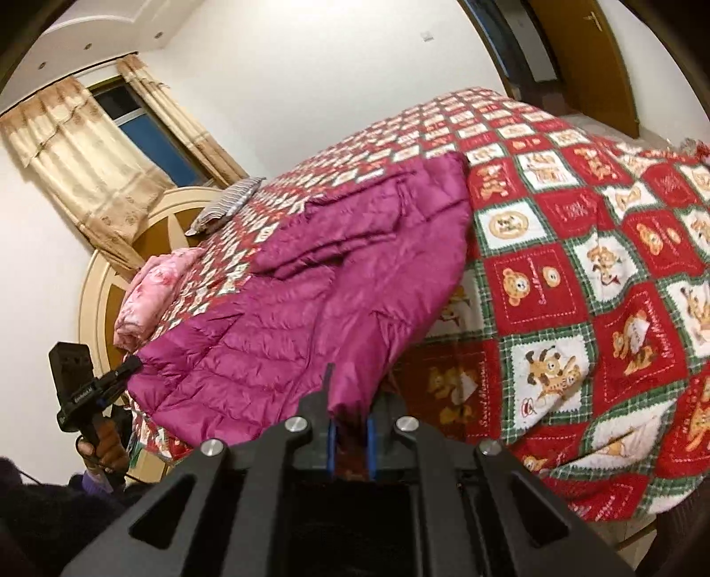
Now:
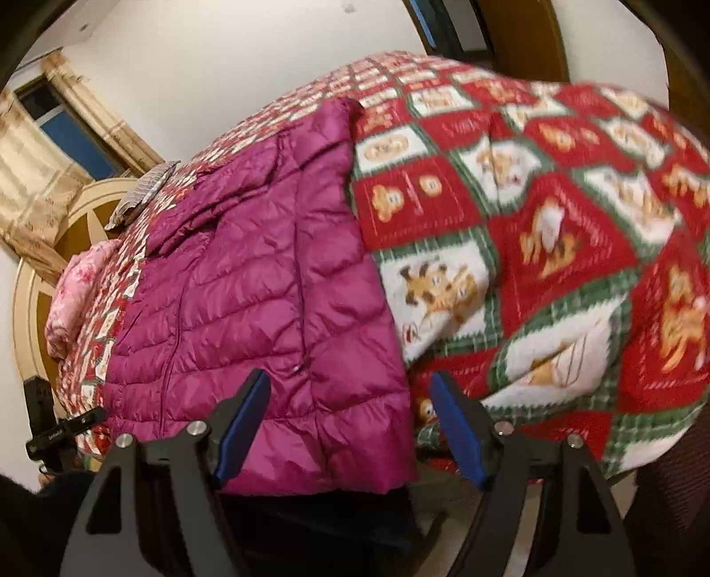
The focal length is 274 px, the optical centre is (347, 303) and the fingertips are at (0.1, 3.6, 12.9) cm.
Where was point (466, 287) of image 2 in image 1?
[573, 376]
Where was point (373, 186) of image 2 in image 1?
[503, 268]
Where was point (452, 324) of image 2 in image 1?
[558, 402]
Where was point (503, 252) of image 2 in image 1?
[601, 347]
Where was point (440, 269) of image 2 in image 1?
[555, 356]
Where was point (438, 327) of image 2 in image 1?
[550, 405]
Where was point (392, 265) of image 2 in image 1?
[519, 349]
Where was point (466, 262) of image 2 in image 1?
[574, 354]
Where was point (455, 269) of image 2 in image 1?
[566, 358]
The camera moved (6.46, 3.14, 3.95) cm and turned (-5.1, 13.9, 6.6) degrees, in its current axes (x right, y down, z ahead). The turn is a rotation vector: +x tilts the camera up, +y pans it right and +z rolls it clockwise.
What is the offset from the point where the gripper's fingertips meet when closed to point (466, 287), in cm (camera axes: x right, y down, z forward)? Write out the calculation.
Same point in image 1: (573, 376)
Lens distortion: too large to triangulate
Estimated depth ≈ 15.5 cm
Right of the camera ≈ 7.2 cm
Down from the camera ≈ -1.0 cm
From the fingertips = (right, down, depth) − fingertips = (7.2, -1.0, 15.5) − (0.1, 3.6, 12.9) = (7.1, -4.6, 2.6) cm
Between the fingers? no
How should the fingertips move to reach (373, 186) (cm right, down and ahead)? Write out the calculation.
Same point in image 1: (503, 268)
Lens distortion: large, but it has little effect on this depth
With the camera's turn undone = (503, 268) rotated by (5.1, -13.9, -6.6) degrees = (420, 235)
Parallax in y = 235 − 186 = 49 px
Pixels from centre = 235 − 303 = -68 px
Depth = (focal length × move down − pixels from centre × move ahead) / parallax = (274 × 3.14 − (-68) × 3.95) / 49 = (860.36 − (-268.6)) / 49 = 1128.96 / 49 = 23.0 cm
Right of the camera ≈ 2.3 cm
Down from the camera ≈ -10.6 cm
From the fingertips = (right, down, depth) − fingertips = (2.3, -10.6, 23.0) − (0.1, 3.6, 12.9) = (2.2, -14.2, 10.1) cm
Between the fingers? no
